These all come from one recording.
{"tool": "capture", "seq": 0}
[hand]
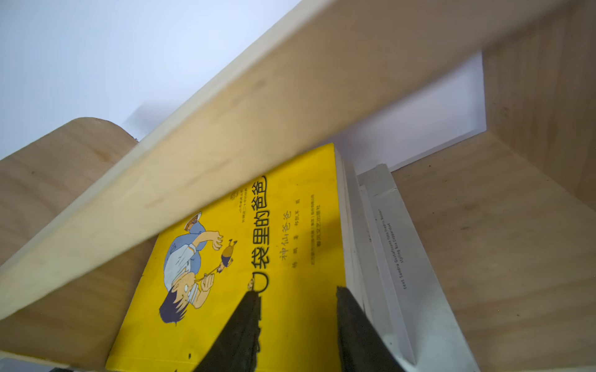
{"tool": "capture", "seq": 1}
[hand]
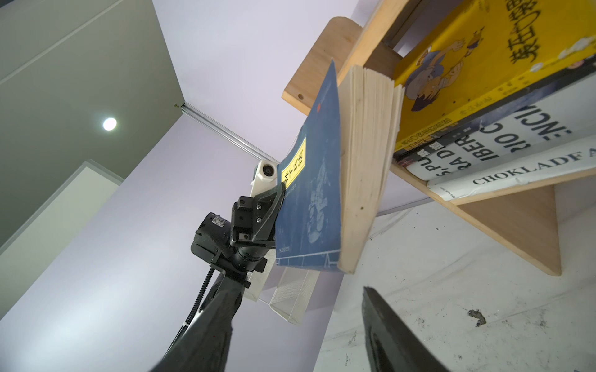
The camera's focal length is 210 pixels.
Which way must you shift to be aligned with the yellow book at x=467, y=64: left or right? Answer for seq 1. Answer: Right for the yellow book at x=467, y=64.
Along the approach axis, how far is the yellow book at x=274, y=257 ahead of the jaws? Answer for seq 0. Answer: Something like 3.4 cm.
